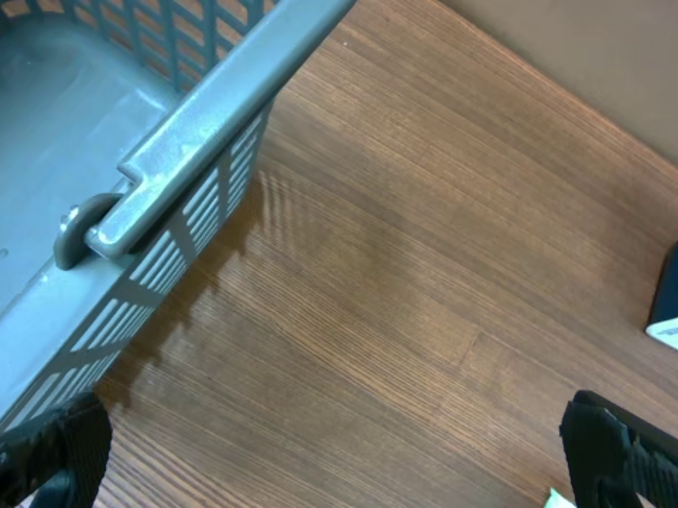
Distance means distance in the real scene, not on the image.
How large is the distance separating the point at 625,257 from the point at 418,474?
0.984ft

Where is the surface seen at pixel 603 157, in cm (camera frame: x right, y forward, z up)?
(28.1, 48.5, 10.3)

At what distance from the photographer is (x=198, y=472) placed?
35.3 cm

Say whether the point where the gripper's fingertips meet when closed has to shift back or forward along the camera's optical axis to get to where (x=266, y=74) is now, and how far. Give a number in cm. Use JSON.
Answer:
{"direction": "forward", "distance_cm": 2.9}

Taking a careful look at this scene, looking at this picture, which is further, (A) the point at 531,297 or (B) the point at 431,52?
(B) the point at 431,52

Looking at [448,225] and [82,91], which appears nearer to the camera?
[82,91]

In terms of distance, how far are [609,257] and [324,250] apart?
291mm

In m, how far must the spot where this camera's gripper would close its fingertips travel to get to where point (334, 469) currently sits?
0.31

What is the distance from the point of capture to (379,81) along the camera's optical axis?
0.45 metres

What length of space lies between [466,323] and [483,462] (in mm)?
120

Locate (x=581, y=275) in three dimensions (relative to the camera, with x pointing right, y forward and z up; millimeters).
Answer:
(239, 450, -22)

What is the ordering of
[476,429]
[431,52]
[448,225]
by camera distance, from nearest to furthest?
1. [476,429]
2. [448,225]
3. [431,52]

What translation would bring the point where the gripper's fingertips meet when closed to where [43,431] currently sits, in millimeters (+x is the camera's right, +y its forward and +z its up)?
(-48, -19, 4)

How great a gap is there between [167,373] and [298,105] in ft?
0.87

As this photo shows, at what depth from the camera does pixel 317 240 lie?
16.07 inches

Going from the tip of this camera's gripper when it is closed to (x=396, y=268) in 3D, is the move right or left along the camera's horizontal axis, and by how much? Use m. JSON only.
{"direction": "right", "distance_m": 0.053}

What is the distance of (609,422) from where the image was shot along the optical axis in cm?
7.9

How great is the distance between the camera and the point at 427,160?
0.45 metres

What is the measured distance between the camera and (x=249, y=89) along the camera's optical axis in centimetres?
12.2

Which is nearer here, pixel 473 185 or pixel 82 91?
pixel 82 91

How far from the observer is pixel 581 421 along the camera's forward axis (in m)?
0.09

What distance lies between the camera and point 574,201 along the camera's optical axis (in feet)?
1.53

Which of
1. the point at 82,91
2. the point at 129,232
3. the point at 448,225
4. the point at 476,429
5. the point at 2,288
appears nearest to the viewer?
the point at 129,232

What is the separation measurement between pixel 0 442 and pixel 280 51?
0.11 metres

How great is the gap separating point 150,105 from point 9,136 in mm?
108

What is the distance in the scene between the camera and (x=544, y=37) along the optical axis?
0.46 metres

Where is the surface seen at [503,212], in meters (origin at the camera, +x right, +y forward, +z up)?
(0.161, 0.449, 0.041)
